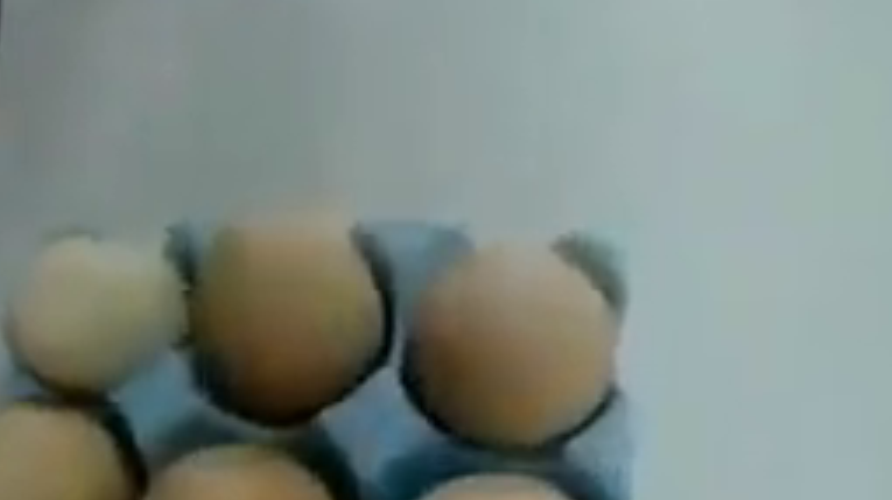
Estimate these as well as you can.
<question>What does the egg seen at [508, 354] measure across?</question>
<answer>About 3.9 cm.</answer>
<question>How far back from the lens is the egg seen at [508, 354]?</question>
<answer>12.9 cm, roughly.</answer>
